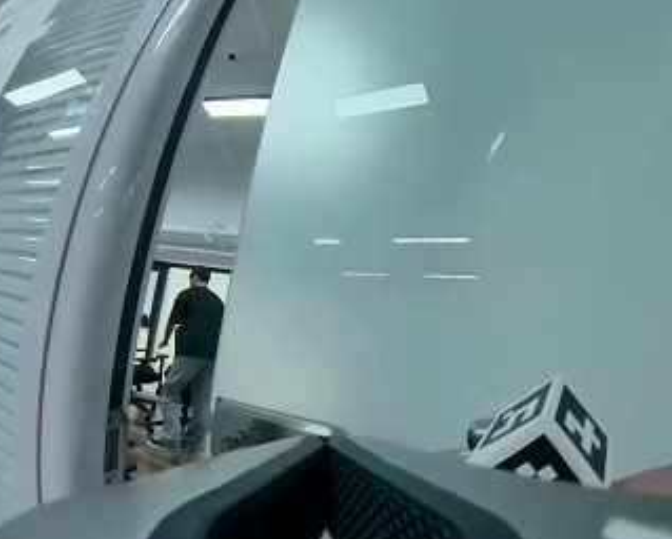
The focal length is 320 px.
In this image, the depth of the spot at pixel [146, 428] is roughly 2308 millimeters.
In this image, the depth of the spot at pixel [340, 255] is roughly 375 millimeters.
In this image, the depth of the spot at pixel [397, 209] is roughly 379 millimeters.
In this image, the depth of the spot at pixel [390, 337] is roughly 345 millimeters.
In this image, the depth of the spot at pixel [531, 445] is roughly 134 millimeters.
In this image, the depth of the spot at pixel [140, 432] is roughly 2183 millimeters.
